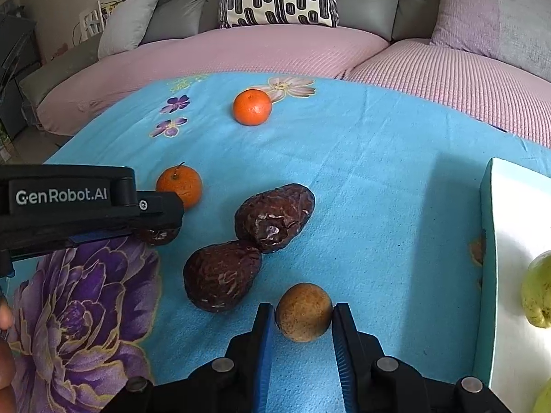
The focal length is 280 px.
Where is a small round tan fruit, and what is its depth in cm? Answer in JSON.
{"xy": [304, 311], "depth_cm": 11.3}
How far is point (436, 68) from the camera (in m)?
0.358
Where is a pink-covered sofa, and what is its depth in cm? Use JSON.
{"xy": [283, 46], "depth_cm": 44.7}
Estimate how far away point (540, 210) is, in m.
0.160
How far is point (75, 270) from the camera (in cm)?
15.2
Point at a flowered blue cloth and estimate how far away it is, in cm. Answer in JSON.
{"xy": [394, 199], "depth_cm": 17.8}
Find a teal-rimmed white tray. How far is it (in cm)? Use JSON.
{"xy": [491, 245], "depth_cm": 12.5}
